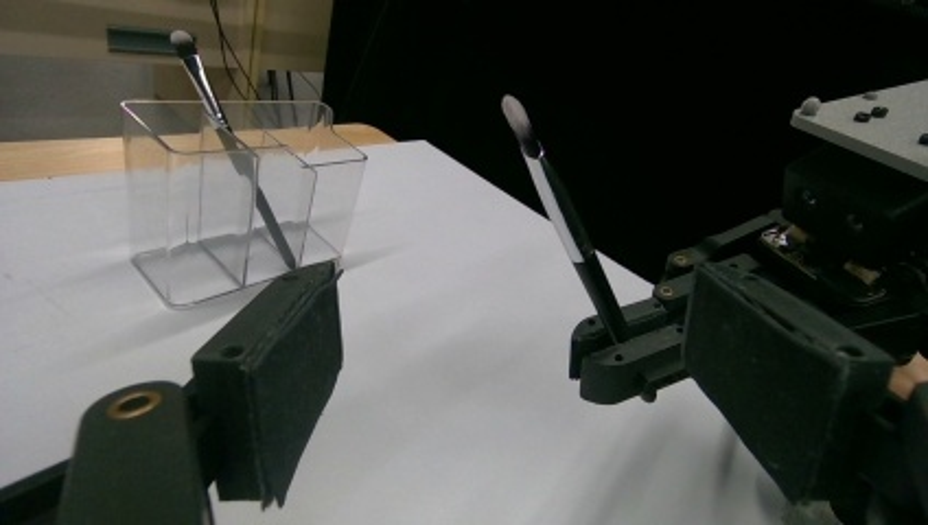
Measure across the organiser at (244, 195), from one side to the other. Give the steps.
True span ≈ 11.7 cm
Opposite edges: (244, 101), (244, 287)
Span in the image = 287 - 101 = 186 px
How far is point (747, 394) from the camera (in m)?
0.078
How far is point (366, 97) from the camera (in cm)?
140.5
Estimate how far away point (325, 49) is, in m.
1.652
